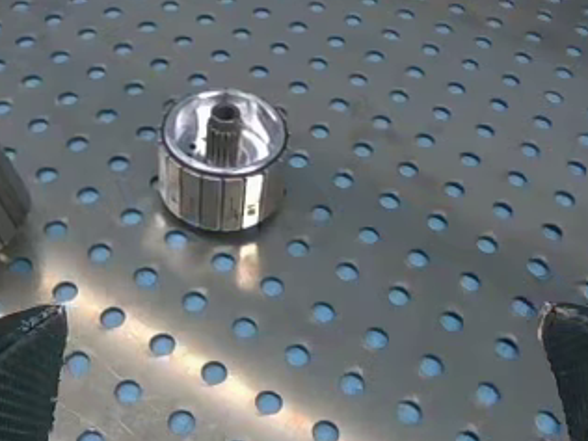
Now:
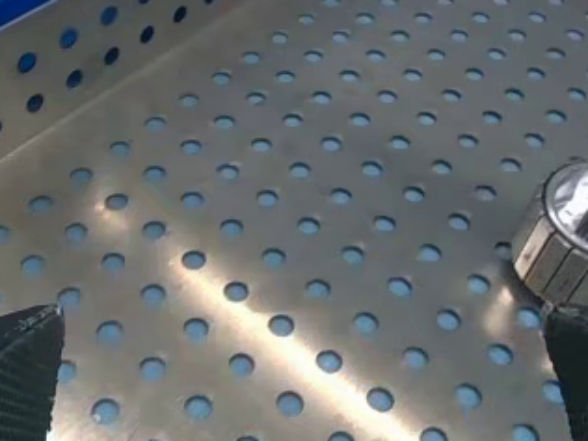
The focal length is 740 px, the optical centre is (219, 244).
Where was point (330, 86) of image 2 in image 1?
[5, 54]
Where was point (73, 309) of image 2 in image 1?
out of view
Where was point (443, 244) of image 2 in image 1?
[102, 185]
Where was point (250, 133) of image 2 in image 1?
out of view
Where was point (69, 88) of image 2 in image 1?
out of view
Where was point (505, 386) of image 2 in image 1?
[148, 303]
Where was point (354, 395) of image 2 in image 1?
hidden
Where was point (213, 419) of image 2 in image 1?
out of view
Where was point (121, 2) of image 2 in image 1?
out of view
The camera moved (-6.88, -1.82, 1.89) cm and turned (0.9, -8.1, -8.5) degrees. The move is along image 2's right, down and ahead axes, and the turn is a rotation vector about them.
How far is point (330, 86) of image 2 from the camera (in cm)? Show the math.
In image 1: (5, 54)
Lens distortion: small
Without the rotation = (5, 54) rotated by (-0.9, 8.1, 8.5) degrees = (143, 50)
Shift in x = 143 - 330 = -187 px
Pixels from centre = 143 - 219 = -76 px
Depth = (focal length × move right - pixels from centre × move ahead) / shift = (740 × (-6.88) - (-76) × 1.89) / (-187) = (-5091.2 - (-143.64)) / (-187) = -4947.56 / (-187) = 26.5 cm
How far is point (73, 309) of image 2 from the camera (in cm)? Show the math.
In image 1: out of view, so can't triangulate
Depth ≈ 20.3 cm
